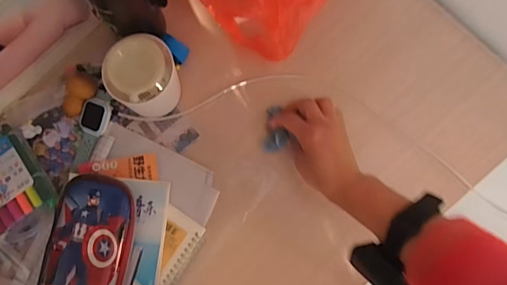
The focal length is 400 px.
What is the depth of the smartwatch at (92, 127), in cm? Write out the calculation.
Opposite edges: (103, 92), (73, 172)
Physical size ≈ 11.9 cm
Apparent size = sqrt((103 - 73)^2 + (172 - 92)^2) = 85 px
Depth = focal length * physical size / apparent size = 400 * 11.9 / 85 = 56.0 cm
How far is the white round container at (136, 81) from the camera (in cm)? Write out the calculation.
Opposite edges: (140, 34), (141, 116)
Physical size ≈ 10.7 cm
Apparent size = sqrt((141 - 140)^2 + (116 - 34)^2) = 82 px
Depth = focal length * physical size / apparent size = 400 * 10.7 / 82 = 52.2 cm
